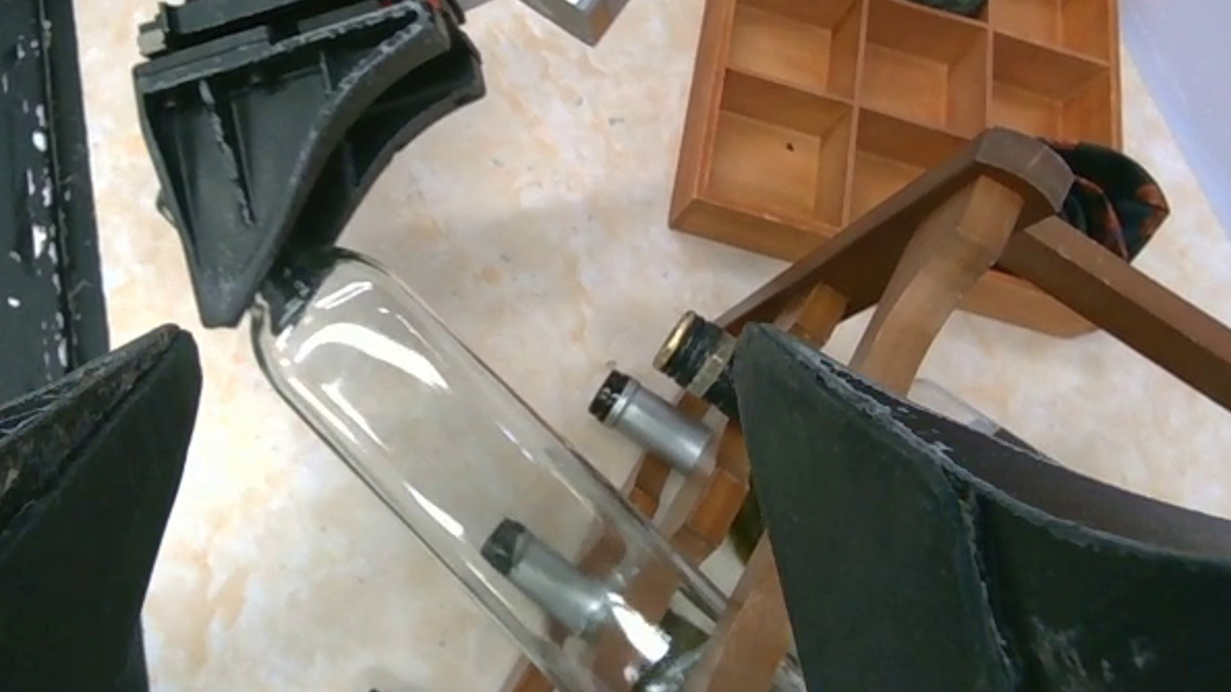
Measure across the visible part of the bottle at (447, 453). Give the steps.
Actual span ≈ 16.6 cm
Endpoints: (268, 278), (658, 659)
Apparent span = sqrt((658 - 268)^2 + (659 - 278)^2) = 545 px
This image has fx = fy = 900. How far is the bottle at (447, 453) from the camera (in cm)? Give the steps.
Distance from the camera = focal length * actual span / apparent span = 900 * 16.6 / 545 = 27.4 cm
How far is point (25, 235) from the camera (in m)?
0.49
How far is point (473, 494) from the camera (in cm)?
26.3
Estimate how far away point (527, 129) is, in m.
0.55
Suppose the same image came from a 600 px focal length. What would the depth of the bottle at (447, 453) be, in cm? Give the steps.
Distance from the camera = focal length * actual span / apparent span = 600 * 16.6 / 545 = 18.3 cm
